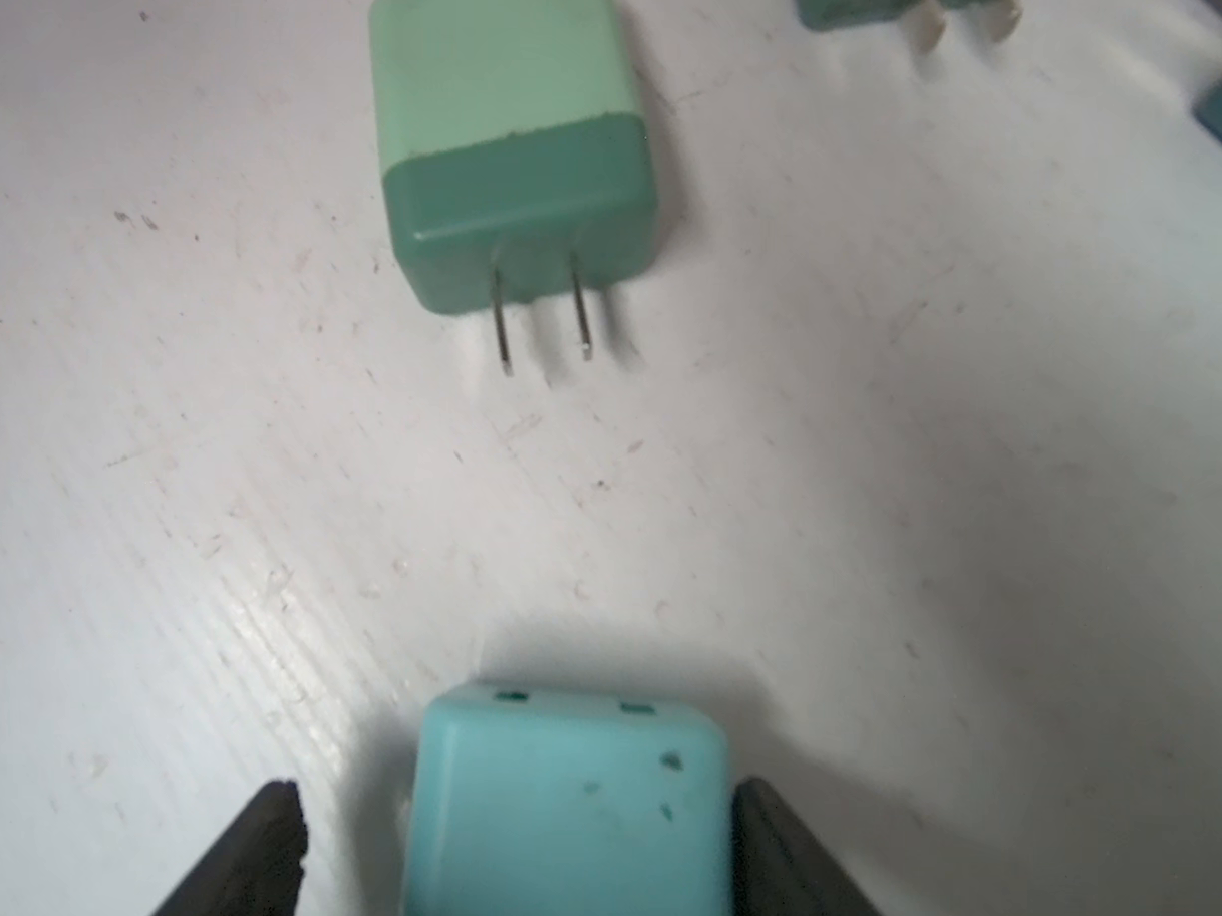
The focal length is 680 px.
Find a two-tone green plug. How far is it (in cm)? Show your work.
Location: (516, 137)
Edges: (382, 186), (649, 136)
Size in pixels = √((649 - 382)² + (186 - 136)²) = 272 px
Actual size ≈ 4.0 cm
Distance from the camera = focal length × actual size / size in pixels = 680 × 4.0 / 272 = 10.0 cm
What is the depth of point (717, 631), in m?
0.11
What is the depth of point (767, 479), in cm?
11.3
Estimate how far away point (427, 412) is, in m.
0.12
